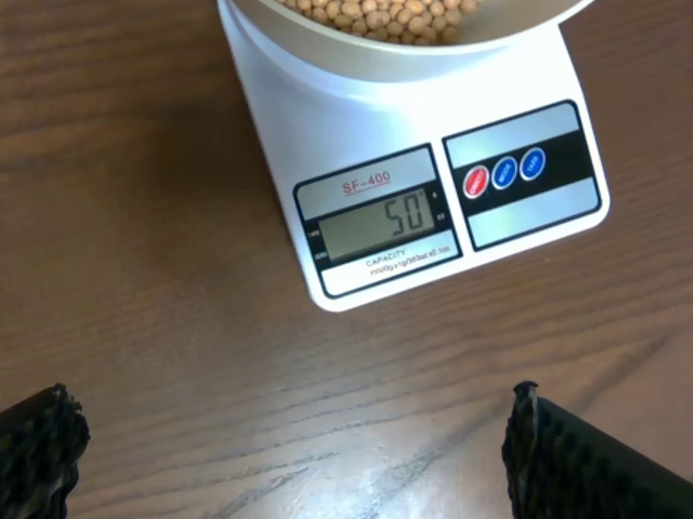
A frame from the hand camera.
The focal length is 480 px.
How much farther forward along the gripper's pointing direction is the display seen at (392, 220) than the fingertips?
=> 13.5 cm
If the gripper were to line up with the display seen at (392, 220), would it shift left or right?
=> right
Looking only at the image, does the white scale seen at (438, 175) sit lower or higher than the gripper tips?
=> higher
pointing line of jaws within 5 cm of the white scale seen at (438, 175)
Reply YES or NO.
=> NO
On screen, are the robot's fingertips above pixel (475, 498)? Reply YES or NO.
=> YES
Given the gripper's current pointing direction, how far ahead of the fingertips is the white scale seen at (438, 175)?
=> 14.5 cm
